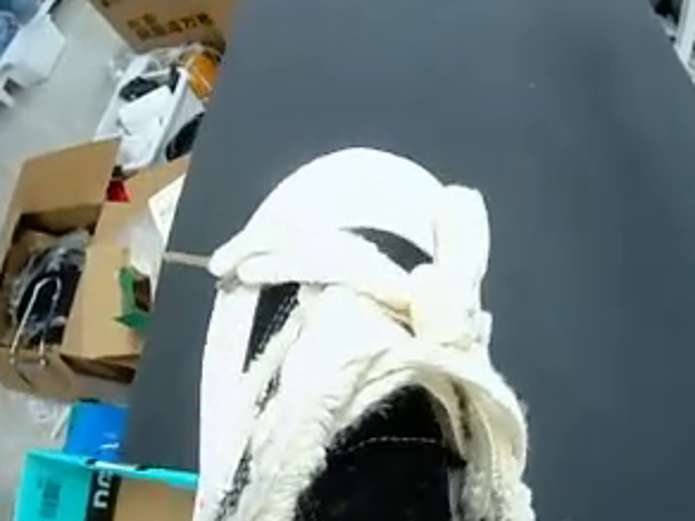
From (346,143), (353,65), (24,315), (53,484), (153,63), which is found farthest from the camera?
(153,63)

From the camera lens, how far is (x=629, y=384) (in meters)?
0.408

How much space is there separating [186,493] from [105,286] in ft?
2.658

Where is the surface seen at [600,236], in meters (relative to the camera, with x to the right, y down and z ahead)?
(0.265, -0.037, 0.476)

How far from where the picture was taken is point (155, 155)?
144.4 cm

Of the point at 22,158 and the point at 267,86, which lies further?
the point at 22,158

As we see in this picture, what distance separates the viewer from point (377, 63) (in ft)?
2.139

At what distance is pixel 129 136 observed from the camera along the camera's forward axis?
1546mm

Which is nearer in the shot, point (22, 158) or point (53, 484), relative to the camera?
point (53, 484)

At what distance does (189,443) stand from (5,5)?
10.874 feet

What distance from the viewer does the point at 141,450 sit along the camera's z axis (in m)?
0.482

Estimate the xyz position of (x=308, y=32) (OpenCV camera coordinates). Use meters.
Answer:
(-0.039, -0.354, 0.722)

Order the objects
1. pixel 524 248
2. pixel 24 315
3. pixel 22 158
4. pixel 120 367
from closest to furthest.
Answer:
pixel 524 248 → pixel 120 367 → pixel 24 315 → pixel 22 158

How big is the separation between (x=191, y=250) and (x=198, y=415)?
202 millimetres

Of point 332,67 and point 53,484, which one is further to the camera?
point 332,67

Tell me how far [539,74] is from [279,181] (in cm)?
36.4

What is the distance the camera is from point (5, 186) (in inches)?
81.79

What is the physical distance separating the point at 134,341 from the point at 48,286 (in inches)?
18.17

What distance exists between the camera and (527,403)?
0.423m

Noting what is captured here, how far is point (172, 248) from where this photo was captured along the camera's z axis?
0.595 metres

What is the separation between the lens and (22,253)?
138.8 cm

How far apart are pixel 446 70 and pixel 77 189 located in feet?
3.848

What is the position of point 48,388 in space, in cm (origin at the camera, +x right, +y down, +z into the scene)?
(-86.4, 35.6, 124.3)
